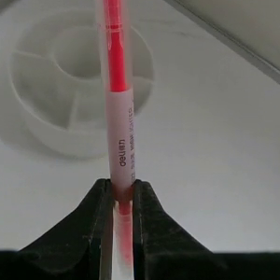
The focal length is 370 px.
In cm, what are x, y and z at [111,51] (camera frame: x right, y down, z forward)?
(-0.8, -2.7, 11.0)

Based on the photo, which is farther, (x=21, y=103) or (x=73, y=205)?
(x=73, y=205)

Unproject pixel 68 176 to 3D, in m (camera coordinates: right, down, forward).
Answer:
(-0.082, 0.043, 0.422)

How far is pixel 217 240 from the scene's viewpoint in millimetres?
425

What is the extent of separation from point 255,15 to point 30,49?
0.320 meters

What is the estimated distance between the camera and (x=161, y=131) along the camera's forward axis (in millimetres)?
466

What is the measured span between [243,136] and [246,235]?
0.426ft

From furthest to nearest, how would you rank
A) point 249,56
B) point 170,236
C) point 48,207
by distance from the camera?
point 249,56 → point 48,207 → point 170,236

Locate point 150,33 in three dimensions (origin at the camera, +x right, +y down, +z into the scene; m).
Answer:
(0.015, -0.150, 0.521)

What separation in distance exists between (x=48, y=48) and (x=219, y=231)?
280mm

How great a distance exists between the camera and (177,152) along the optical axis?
458 mm

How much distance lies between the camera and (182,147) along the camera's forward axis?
1.517 ft

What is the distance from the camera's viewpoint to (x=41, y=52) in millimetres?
362

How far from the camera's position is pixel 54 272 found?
1.63 inches

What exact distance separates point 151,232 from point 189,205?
13.95 inches

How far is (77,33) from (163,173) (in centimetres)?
19.0

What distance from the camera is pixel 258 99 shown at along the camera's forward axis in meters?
0.511

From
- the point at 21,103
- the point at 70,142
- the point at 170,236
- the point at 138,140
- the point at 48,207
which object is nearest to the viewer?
the point at 170,236

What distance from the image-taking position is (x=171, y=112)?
18.83 inches

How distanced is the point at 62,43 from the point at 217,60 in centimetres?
24.3

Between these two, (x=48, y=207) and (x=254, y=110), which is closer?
(x=48, y=207)

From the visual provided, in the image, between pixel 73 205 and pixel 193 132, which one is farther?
pixel 193 132

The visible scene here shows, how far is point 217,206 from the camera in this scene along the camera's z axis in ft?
1.447
